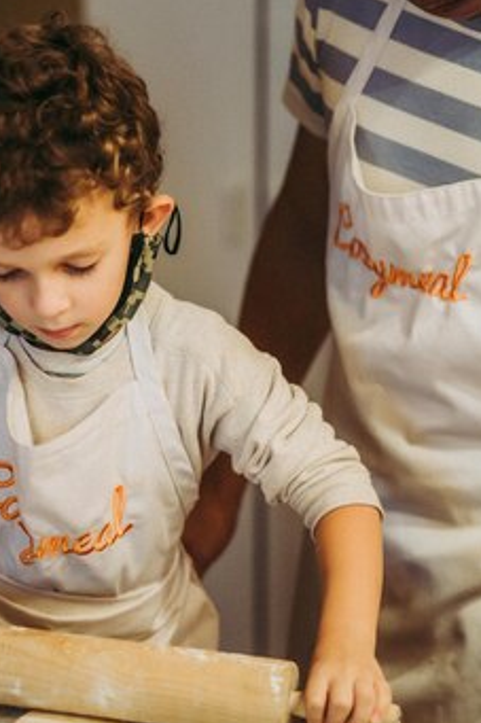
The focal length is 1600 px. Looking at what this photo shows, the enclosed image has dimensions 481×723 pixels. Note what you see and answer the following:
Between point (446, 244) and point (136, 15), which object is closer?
point (446, 244)

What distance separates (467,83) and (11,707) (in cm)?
63

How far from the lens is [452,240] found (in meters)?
1.35

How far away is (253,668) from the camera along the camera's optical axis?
111 centimetres

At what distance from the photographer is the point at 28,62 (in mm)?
1195

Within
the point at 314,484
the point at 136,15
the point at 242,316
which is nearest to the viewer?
the point at 314,484

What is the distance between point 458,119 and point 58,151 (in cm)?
38

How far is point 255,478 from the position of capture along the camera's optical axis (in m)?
1.30

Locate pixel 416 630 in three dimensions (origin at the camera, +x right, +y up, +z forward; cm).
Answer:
(16, -25, 148)

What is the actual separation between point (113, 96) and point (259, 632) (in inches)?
47.5

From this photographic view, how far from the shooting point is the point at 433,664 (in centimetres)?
147

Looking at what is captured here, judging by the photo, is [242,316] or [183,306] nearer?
[183,306]

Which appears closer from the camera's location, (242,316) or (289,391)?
(289,391)

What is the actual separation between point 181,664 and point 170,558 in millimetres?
256

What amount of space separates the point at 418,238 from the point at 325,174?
8.6 inches

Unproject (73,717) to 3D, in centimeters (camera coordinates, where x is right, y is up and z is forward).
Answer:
(-12, -25, 112)

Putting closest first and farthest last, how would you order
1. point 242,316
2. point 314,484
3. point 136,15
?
point 314,484, point 242,316, point 136,15

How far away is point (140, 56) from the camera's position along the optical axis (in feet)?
7.16

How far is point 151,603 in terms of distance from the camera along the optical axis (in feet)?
4.42

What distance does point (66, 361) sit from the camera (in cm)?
128

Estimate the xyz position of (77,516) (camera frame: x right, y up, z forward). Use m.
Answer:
(-0.13, -0.12, 1.28)

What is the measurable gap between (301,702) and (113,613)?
0.26 meters

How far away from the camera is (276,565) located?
2.23m
